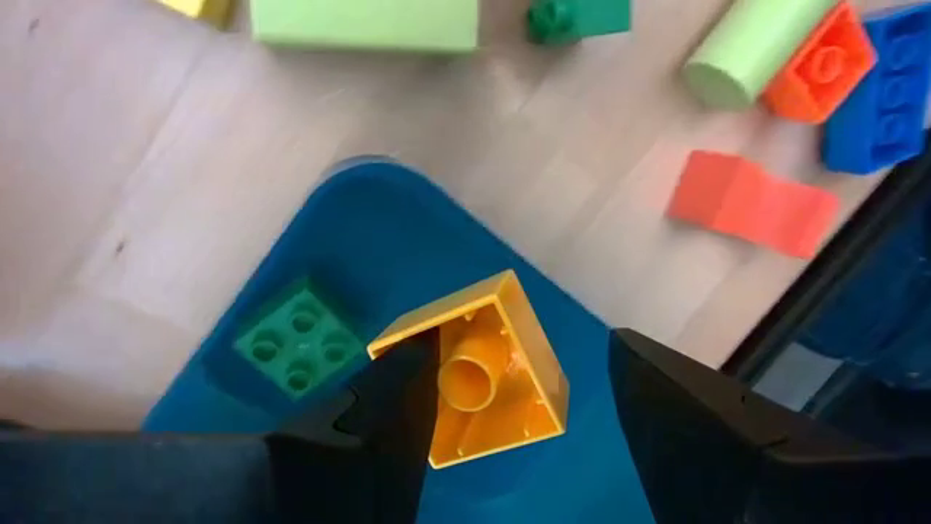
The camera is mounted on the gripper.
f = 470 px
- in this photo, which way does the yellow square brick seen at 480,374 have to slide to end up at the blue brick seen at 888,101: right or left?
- right
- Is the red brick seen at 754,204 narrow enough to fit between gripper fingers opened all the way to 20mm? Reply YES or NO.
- NO
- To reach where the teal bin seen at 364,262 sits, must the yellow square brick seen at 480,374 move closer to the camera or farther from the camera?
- farther
